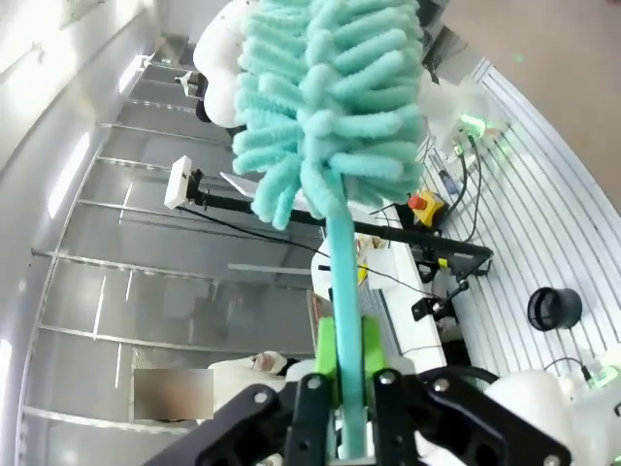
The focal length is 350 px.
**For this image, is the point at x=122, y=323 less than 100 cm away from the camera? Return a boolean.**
False

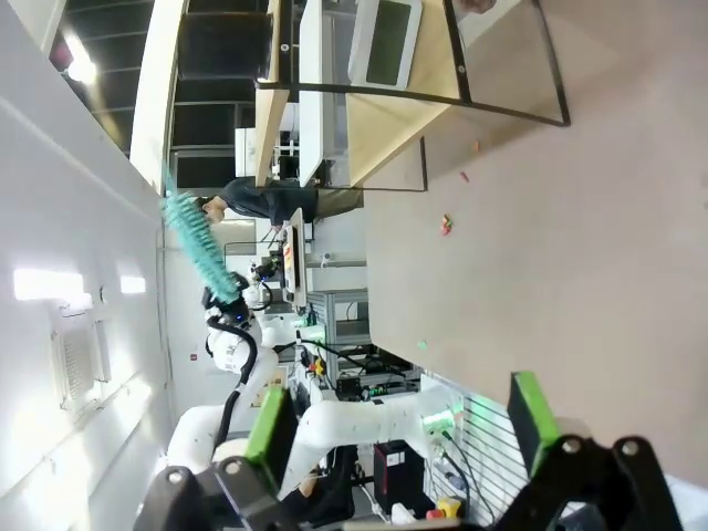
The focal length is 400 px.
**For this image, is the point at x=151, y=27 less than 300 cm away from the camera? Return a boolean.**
False

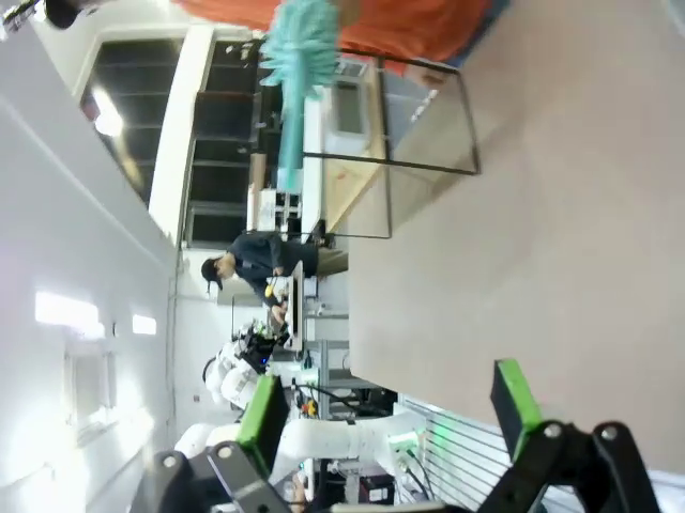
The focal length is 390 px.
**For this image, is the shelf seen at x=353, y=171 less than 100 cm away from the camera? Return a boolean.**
True

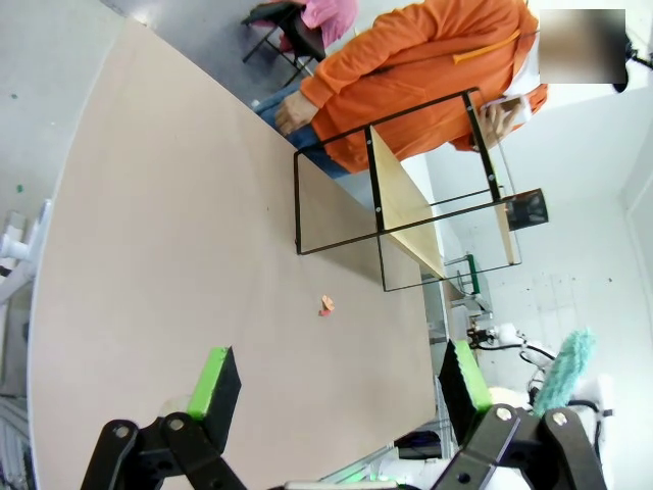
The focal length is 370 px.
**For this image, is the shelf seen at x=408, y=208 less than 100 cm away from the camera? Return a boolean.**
True

